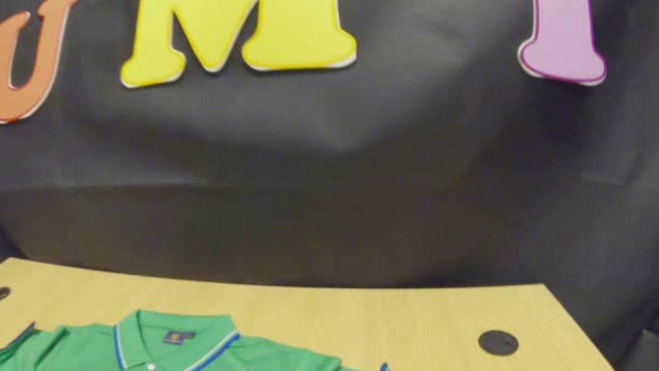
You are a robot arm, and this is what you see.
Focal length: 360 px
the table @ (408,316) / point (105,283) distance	51.9 centimeters.
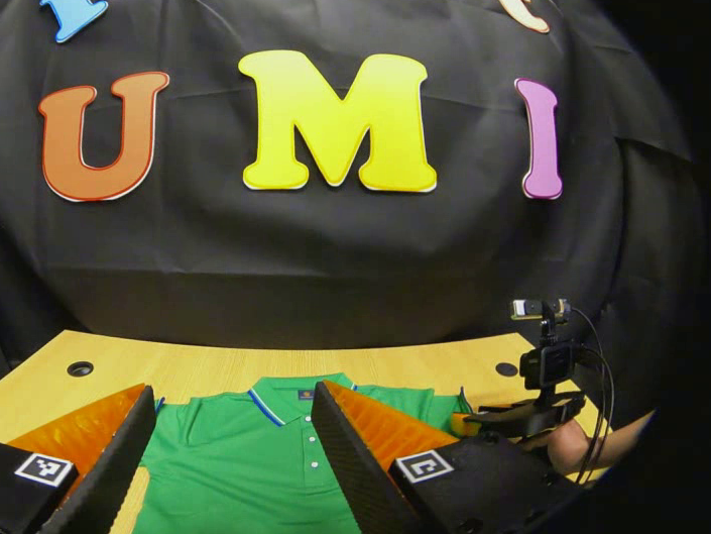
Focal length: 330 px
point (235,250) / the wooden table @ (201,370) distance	24.5 centimeters.
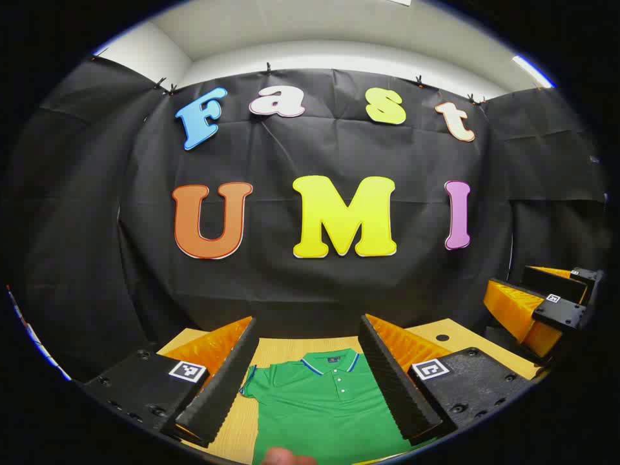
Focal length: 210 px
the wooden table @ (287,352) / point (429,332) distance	49.4 centimeters.
